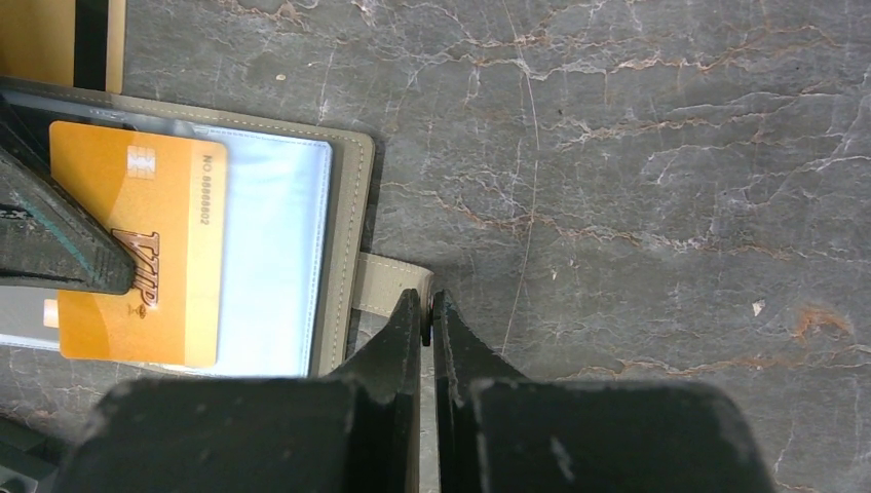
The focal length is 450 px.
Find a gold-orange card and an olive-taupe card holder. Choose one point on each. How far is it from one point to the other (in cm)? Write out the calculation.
Gold-orange card: at (146, 179), depth ≈ 15.2 cm
Olive-taupe card holder: at (364, 277), depth ≈ 16.5 cm
Gap in the image plane ≈ 8.1 cm
Depth gap = 16.5 - 15.2 = 1.3 cm
Distance = √(gap in the image plane² + depth gap²) = √(8.1² + 1.3²) = 8.2 cm
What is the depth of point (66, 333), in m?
0.161
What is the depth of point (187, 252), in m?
0.159
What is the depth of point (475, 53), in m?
0.153
